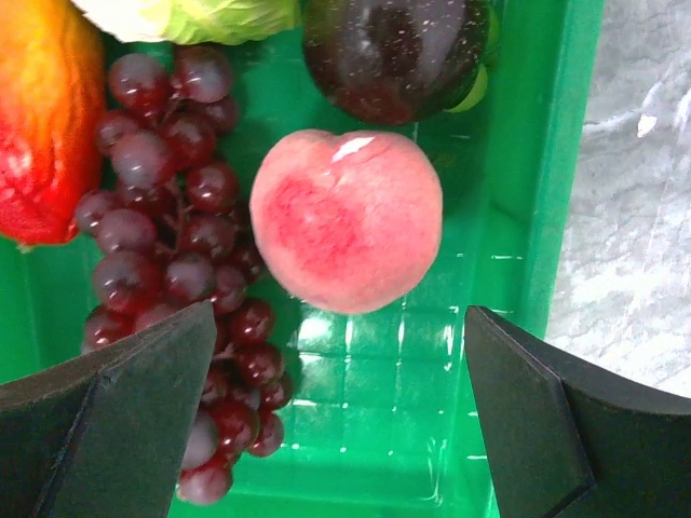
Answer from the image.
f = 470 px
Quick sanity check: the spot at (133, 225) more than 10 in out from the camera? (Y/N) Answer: N
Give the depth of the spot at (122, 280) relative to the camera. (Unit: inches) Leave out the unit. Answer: 6.3
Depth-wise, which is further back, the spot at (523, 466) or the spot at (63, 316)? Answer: spot at (63, 316)
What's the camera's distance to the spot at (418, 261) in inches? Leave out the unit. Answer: 6.3
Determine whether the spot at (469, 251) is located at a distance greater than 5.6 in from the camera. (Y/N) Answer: Y
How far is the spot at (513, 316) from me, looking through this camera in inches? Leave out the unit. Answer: 6.5
